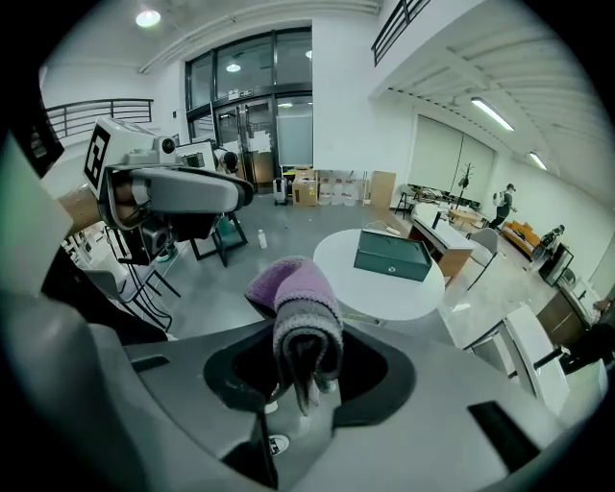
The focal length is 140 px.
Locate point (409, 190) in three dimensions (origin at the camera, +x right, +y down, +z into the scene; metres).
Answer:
(2.309, -1.354, 2.871)

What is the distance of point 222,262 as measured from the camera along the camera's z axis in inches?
58.20

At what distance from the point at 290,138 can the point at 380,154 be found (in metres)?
2.102

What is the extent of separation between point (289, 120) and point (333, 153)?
4.326 ft

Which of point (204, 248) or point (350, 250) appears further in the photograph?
point (204, 248)

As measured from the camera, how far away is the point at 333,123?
2.496 metres

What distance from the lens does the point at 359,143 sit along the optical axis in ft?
8.837

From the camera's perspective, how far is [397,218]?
2876 mm

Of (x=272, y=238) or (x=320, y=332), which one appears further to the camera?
(x=272, y=238)

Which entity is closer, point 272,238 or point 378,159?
point 272,238

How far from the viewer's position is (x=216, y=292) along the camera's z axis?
3.771ft

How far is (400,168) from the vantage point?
9.479ft

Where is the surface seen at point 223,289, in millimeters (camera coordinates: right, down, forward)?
(-802, 377, 1182)

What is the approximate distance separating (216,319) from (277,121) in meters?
3.943

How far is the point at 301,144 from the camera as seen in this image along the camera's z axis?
297.9cm

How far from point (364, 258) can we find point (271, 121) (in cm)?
394.6

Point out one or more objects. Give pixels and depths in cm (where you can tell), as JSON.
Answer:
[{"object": "round white table", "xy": [356, 288], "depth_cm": 39.9}, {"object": "dark green box", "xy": [391, 256], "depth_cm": 41.2}, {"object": "folded purple cloth", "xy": [297, 304]}]

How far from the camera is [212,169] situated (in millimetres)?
1099
